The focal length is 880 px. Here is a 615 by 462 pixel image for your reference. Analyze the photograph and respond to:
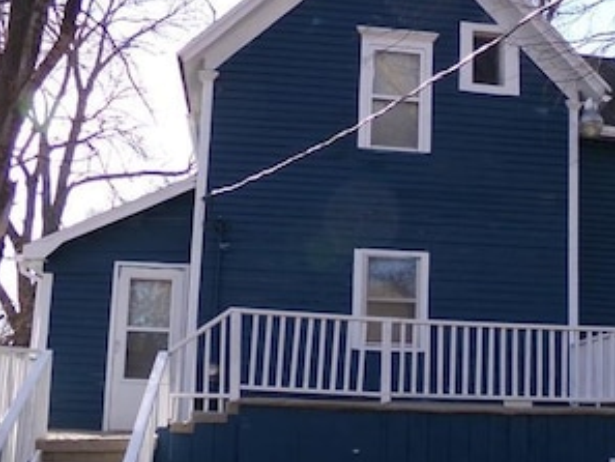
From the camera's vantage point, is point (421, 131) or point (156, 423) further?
point (421, 131)

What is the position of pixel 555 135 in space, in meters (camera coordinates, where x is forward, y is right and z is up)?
(10.31, 2.95, 1.14)

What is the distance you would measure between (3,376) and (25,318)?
1106cm

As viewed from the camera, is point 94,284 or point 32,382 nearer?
point 32,382

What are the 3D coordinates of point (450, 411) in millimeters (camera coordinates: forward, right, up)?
(7545, 1250, -1579)

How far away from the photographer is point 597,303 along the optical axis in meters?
11.0

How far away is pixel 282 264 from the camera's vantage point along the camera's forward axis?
9853mm

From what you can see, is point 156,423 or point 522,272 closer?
point 156,423

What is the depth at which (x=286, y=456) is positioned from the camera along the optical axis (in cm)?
744

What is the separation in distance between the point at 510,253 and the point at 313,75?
120 inches

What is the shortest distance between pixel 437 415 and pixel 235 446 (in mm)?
1763

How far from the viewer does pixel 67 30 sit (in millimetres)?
7099

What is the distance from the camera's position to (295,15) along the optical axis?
34.6ft

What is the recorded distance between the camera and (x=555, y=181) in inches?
401

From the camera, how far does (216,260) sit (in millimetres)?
9810

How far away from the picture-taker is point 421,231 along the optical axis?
9.99m

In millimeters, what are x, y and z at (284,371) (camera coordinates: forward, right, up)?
(8961, -224, -1431)

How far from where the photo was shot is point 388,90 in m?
10.5

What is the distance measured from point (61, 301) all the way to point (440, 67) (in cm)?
515

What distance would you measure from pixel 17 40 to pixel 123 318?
4.54 m

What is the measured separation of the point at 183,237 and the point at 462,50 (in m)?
3.98
